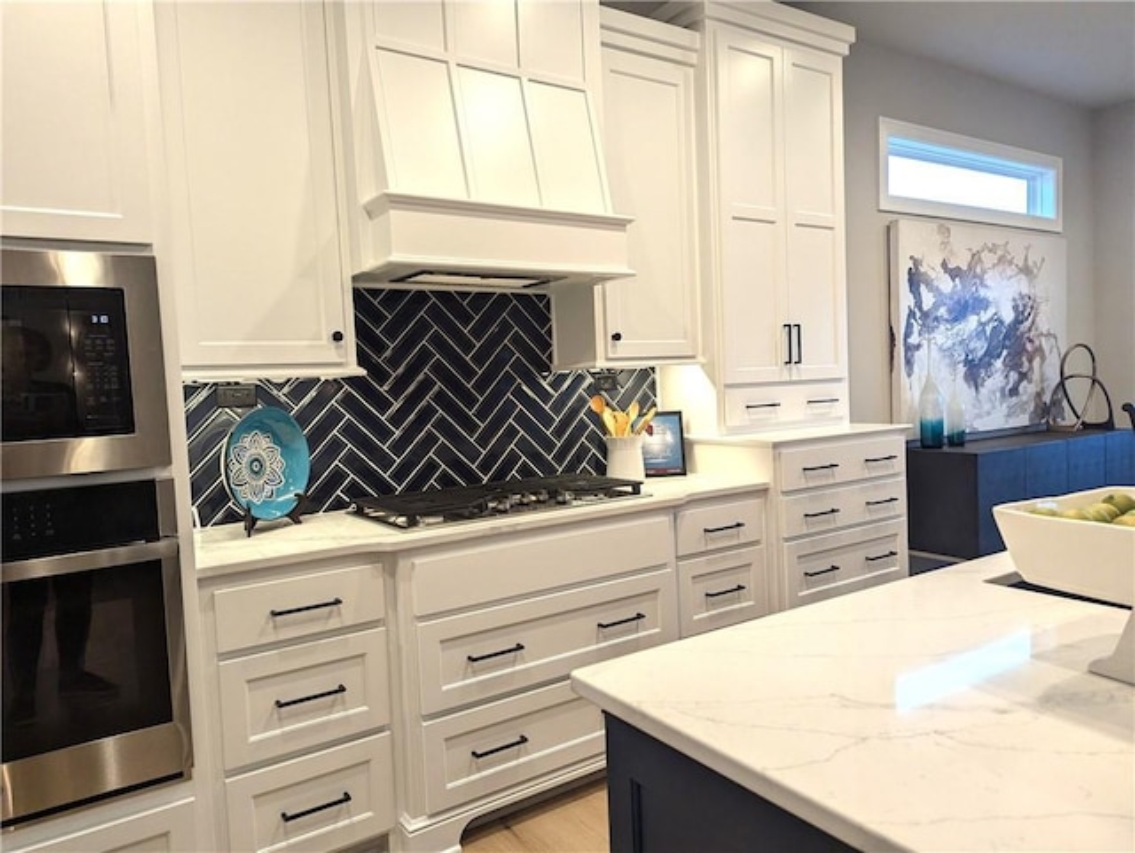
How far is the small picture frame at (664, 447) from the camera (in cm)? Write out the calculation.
Endpoints: (661, 411), (665, 476)
Actual size ≈ 26.5 cm
Size in the image = sqrt((665 - 661)^2 + (476 - 411)^2) = 65 px
Focal length ≈ 770 px
Distance = focal length * actual size / size in the image = 770 * 26.5 / 65 = 313.9 cm
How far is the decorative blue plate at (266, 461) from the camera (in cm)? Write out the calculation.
Endpoints: (251, 410), (250, 532)
Actual size ≈ 36.3 cm
Size in the image = sqrt((251 - 250)^2 + (532 - 410)^2) = 122 px
Distance = focal length * actual size / size in the image = 770 * 36.3 / 122 = 229.1 cm
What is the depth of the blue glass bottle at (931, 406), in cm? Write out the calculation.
Endpoints: (931, 374), (931, 448)
Actual size ≈ 37.2 cm
Size in the image = 448 - 374 = 74 px
Distance = focal length * actual size / size in the image = 770 * 37.2 / 74 = 387.1 cm
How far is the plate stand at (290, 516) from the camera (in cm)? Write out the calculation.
Endpoints: (243, 522), (305, 505)
Actual size ≈ 19.5 cm
Size in the image = sqrt((305 - 243)^2 + (522 - 505)^2) = 64 px
Distance = focal length * actual size / size in the image = 770 * 19.5 / 64 = 234.6 cm
